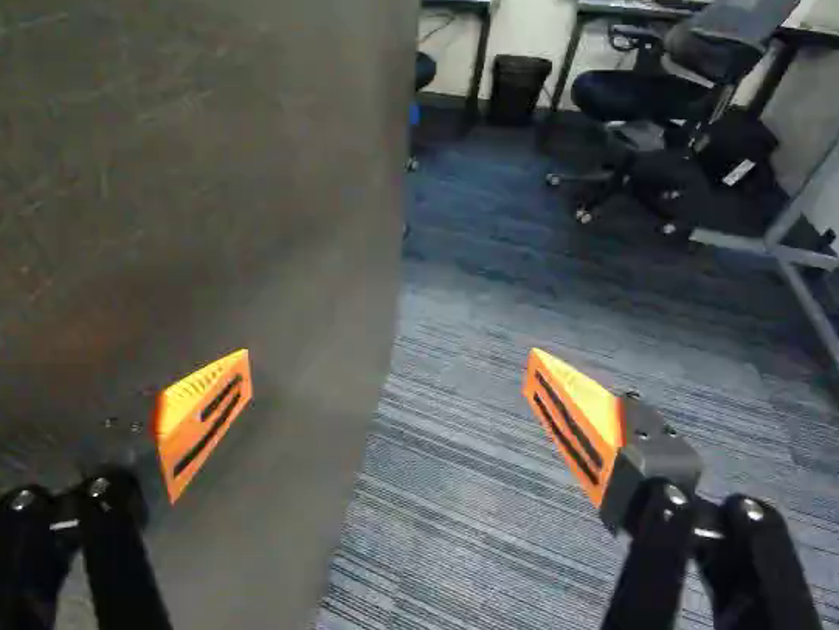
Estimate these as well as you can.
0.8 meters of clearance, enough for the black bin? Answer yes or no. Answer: Yes.
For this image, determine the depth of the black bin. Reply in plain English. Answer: The scene depth at the black bin is 2.45 meters.
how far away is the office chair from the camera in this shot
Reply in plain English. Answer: The camera is separated from the office chair by 1.30 meters.
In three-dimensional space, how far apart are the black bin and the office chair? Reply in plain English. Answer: Measured in 3D, the distance from the black bin to the office chair is 1.24 meters.
